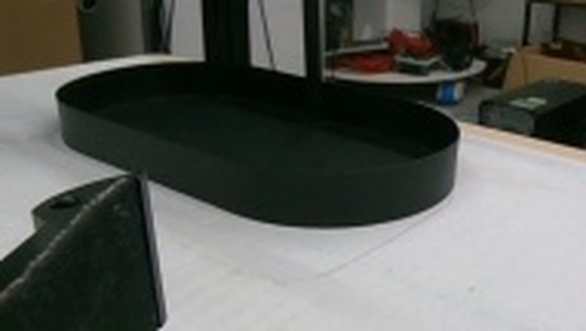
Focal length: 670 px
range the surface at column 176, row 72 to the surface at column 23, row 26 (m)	1.66
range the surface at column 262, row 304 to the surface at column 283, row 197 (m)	0.07
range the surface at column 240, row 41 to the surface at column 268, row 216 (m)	1.31
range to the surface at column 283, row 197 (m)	0.34
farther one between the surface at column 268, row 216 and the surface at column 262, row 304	surface at column 268, row 216
